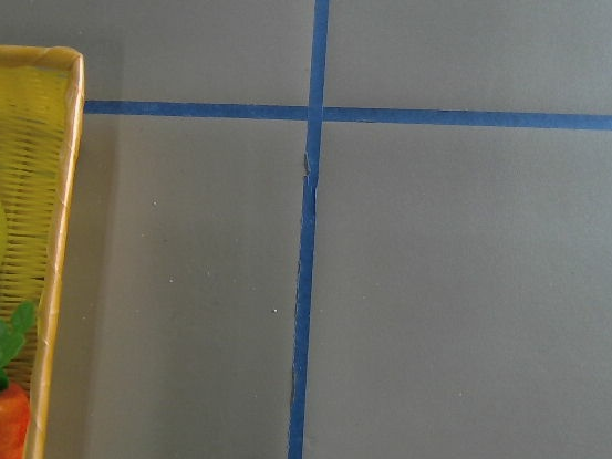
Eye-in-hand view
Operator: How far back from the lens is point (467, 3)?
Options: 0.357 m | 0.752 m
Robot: 0.357 m
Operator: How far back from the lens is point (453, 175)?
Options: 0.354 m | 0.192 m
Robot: 0.354 m
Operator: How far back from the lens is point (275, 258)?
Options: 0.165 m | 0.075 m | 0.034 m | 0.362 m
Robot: 0.362 m
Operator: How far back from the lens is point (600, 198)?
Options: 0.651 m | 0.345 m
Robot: 0.345 m
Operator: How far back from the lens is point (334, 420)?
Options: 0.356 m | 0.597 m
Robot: 0.356 m
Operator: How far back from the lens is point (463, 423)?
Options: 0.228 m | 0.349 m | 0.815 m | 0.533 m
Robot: 0.349 m
